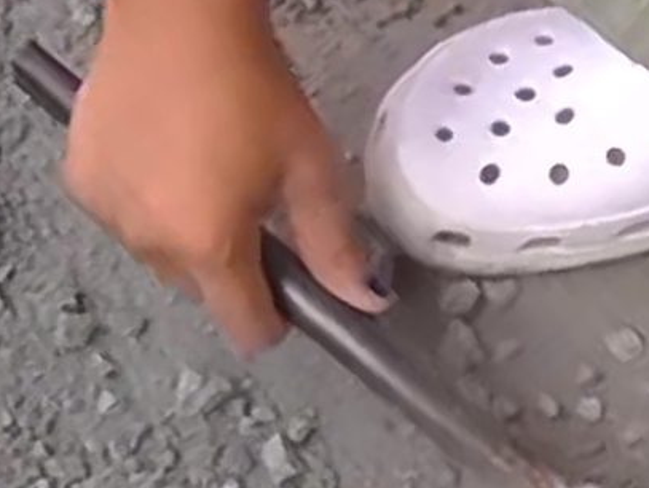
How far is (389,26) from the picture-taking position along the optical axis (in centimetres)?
54.2

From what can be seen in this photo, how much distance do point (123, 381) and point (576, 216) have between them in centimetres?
17.7

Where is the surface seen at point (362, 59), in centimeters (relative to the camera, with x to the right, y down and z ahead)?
(1.6, -7.7, 53.6)

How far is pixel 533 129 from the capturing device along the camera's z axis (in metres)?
0.46

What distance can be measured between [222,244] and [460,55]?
14.7cm

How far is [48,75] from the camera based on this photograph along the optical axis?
44.4 cm

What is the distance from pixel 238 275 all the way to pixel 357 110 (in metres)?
0.14

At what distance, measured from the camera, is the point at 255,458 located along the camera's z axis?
17.92 inches

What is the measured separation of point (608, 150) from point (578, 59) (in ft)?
0.14

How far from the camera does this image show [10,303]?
0.49m

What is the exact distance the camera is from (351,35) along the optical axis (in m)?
0.54

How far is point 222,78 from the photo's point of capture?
1.309 feet

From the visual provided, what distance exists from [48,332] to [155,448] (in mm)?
63

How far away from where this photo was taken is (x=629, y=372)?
472mm

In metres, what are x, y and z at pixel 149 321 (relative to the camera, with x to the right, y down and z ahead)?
(-0.066, 0.029, 0.483)

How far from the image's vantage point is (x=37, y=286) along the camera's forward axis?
490mm

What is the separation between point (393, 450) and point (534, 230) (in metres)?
0.10

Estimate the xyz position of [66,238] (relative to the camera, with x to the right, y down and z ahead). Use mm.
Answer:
(-102, -2, 503)
